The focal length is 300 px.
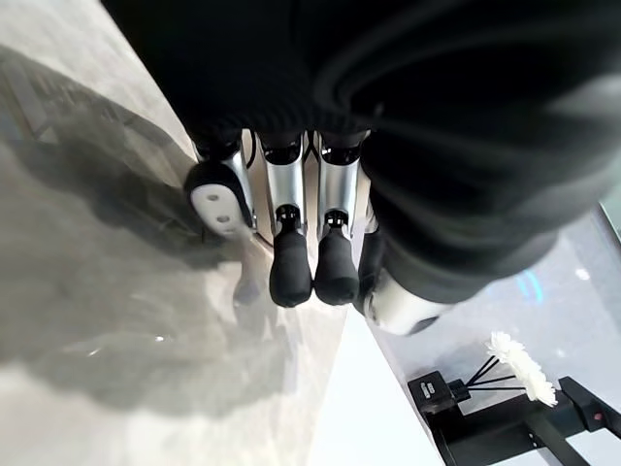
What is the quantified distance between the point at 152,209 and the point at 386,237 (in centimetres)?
10.9

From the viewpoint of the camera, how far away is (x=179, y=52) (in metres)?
0.07

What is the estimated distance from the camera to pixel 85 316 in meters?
0.10

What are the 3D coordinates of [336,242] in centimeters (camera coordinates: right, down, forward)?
(0.9, -0.4, 14.0)

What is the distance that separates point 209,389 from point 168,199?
0.295 feet

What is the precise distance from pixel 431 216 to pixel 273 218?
0.09 metres

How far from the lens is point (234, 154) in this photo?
113 mm

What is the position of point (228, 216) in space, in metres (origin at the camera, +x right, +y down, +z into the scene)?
(-0.040, -0.016, 0.138)

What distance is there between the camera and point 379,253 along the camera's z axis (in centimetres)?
11.4

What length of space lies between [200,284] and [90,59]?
113 millimetres

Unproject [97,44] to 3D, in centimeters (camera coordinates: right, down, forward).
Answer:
(-10.4, -9.8, 14.3)

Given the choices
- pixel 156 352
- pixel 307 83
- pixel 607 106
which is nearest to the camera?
pixel 607 106

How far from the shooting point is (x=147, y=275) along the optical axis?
0.13m

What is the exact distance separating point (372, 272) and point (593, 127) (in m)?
0.09

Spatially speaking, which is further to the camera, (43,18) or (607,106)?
(43,18)

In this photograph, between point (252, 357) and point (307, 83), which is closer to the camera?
point (307, 83)

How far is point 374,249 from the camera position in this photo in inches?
4.81

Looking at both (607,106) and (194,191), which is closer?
(607,106)

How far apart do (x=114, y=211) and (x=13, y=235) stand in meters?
0.04

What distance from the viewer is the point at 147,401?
4.31 inches

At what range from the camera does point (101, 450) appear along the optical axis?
0.09 meters

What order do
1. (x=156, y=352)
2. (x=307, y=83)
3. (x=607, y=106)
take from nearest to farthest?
(x=607, y=106), (x=307, y=83), (x=156, y=352)

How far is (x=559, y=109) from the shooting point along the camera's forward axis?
1.79 inches
